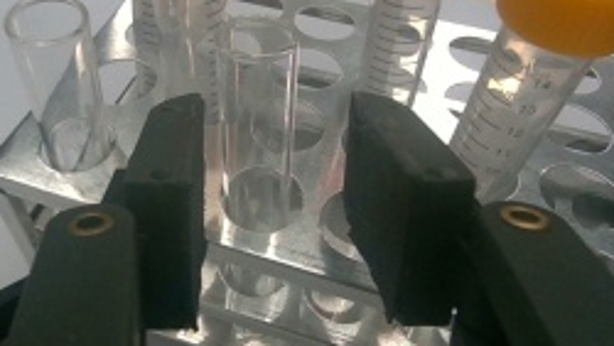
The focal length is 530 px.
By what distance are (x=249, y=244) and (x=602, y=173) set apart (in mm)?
87

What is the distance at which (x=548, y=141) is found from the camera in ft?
0.465

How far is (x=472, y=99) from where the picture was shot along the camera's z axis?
0.113 m

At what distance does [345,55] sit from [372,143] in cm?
6.9

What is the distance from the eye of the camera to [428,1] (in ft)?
0.401

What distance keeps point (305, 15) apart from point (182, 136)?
0.096 metres

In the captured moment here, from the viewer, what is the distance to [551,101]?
10.2 centimetres

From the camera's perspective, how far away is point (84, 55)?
9.7cm

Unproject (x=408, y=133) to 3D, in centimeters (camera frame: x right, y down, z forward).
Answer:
(1.6, -0.7, 9.0)

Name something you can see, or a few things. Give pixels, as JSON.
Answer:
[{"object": "uncapped clear glass tube", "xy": [261, 128]}]

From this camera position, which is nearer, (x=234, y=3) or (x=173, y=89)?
(x=173, y=89)

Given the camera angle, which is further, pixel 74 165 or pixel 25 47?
pixel 74 165

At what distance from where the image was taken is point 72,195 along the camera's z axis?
11.5cm

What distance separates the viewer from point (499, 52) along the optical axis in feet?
0.329

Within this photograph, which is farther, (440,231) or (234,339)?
(234,339)

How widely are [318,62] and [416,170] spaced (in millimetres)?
83

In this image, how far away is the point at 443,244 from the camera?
0.082 m

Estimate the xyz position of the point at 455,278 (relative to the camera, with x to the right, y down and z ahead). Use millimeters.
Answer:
(22, 16, 84)
